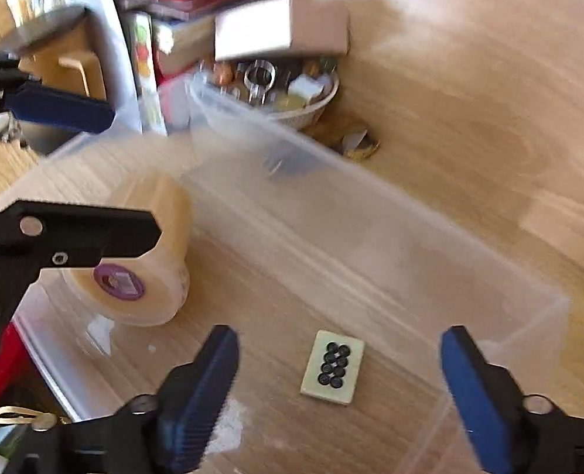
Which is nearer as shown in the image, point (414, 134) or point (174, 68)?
point (174, 68)

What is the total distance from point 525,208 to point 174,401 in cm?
26.8

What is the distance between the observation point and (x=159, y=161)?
27.3 cm

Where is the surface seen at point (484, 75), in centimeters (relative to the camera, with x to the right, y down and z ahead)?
(12.5, -11.0, 20.1)

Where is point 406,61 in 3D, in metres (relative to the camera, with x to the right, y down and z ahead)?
(0.080, -0.129, 0.232)

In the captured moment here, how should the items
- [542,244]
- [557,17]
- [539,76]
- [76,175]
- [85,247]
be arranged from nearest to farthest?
[85,247]
[557,17]
[539,76]
[542,244]
[76,175]

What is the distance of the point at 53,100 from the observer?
13.3 centimetres

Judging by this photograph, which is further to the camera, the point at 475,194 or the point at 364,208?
the point at 475,194

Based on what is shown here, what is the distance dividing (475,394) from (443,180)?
225 mm

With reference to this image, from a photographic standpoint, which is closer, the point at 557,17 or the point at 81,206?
the point at 81,206

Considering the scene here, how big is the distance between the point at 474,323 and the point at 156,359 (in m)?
0.17

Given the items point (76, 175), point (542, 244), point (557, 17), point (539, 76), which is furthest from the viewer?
point (76, 175)

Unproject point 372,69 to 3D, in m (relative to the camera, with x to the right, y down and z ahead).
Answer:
(0.059, -0.130, 0.254)

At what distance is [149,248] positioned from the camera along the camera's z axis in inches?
4.85

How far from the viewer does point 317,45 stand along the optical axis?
8.70 inches

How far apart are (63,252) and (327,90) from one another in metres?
0.21

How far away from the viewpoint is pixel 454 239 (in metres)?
0.15

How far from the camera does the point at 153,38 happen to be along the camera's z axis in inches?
8.76

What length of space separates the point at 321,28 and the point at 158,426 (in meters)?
0.24

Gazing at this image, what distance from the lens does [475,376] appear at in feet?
0.26

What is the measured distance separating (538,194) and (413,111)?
11.5cm

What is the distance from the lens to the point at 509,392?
0.07 m

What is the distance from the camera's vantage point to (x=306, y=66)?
244 mm
